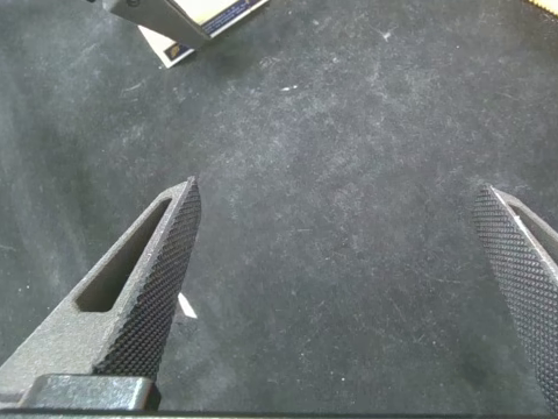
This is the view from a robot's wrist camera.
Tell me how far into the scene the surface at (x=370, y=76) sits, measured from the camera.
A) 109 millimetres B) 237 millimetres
B)

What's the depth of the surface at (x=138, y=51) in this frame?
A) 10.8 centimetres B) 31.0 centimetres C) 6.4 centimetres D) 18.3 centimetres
B)

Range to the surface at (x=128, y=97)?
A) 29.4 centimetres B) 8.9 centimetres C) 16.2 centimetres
A)

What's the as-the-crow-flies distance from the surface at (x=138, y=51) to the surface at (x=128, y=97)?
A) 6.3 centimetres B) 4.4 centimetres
B)

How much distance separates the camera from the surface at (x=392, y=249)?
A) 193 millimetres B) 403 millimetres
A)

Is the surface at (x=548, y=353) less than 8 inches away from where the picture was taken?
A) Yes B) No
A)

